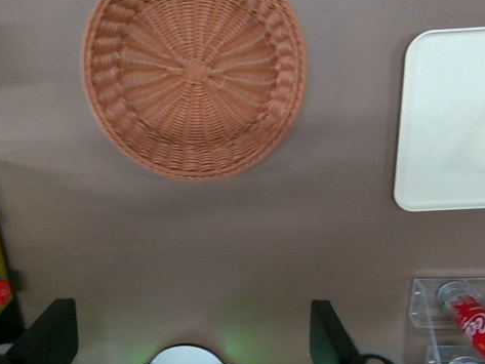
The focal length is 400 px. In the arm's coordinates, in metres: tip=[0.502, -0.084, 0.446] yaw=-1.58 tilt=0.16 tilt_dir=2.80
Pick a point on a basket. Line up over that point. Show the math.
Basket: pixel (195, 61)
Going straight down, the gripper lands at: (231, 120)
Offset right in the image ≈ -0.050 m
Offset up in the image ≈ 0.084 m
Image right, in the arm's axes = (cos(yaw), sin(yaw)) = (cos(-1.58), sin(-1.58)) = (-0.009, -1.000)
Image up, in the arm's axes = (-sin(yaw), cos(yaw)) = (1.000, -0.009)
Move = offset right × image right + offset up × image up = -0.050 × (-0.009, -1.000) + 0.084 × (1.000, -0.009) = (0.084, 0.049) m
Goal = tip + move = (0.502, -0.084) + (0.084, 0.049) = (0.586, -0.035) m
Length of the move = √(0.084² + 0.049²) = 0.097 m
Lined up before moving (within 0.02 m)? 0.097 ≥ 0.02, so no
